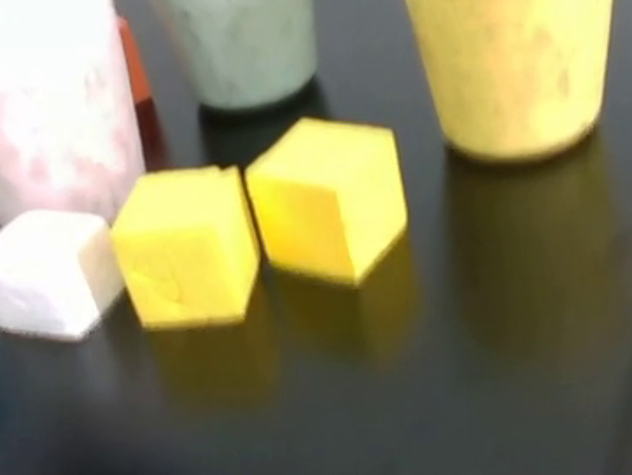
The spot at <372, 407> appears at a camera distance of 29 cm.
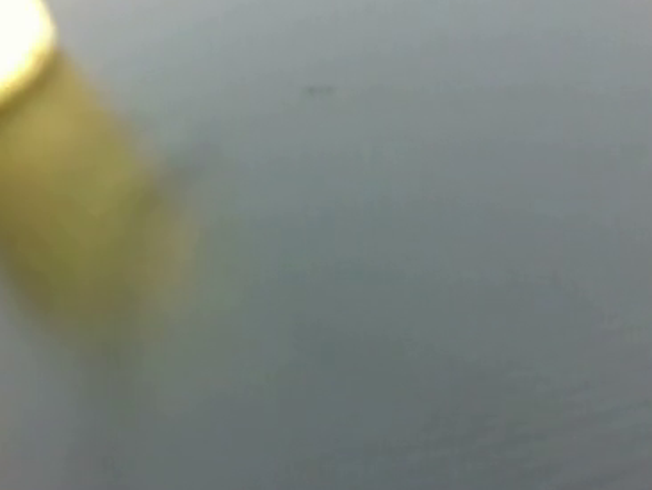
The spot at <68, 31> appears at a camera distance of 36 cm.
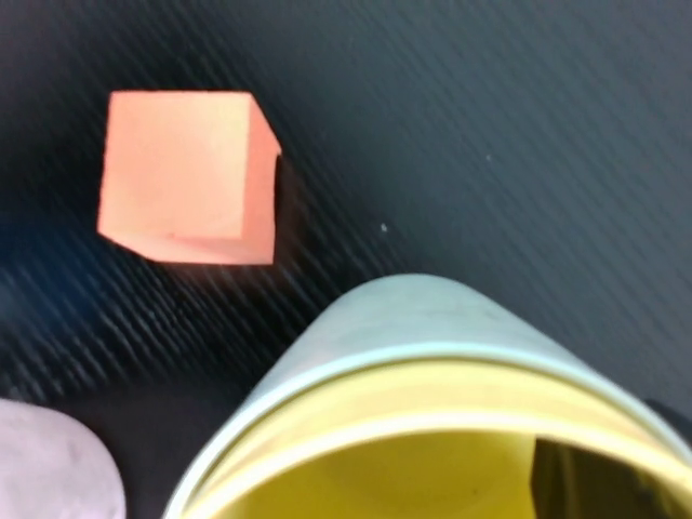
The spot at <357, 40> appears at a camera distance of 21 cm.
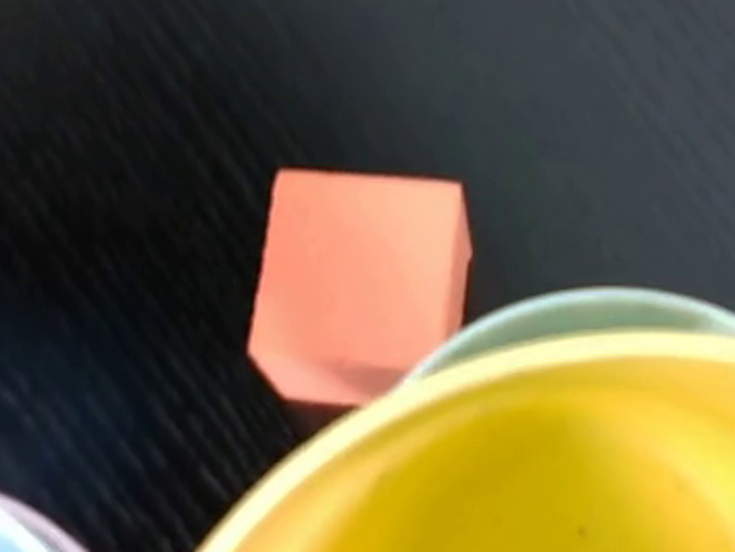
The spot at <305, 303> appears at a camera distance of 23 cm.
